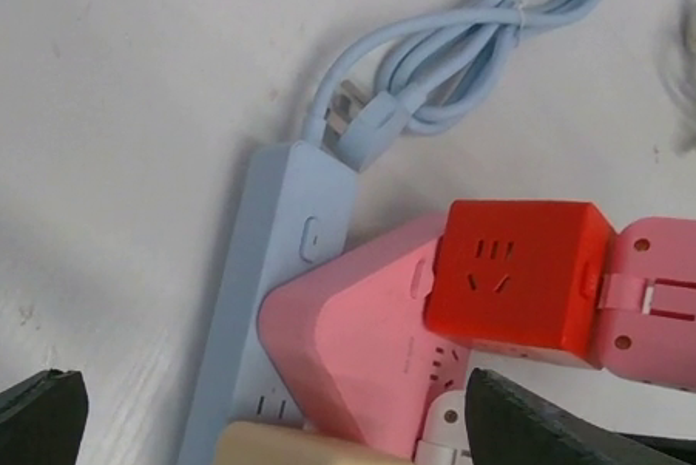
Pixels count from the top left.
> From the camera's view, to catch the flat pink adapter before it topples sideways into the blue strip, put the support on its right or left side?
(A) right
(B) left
(B) left
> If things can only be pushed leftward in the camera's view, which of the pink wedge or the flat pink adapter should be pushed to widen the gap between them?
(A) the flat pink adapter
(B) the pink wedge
(B) the pink wedge
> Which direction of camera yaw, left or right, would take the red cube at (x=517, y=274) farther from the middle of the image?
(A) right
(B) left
(B) left
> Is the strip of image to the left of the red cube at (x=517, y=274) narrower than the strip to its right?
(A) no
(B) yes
(A) no
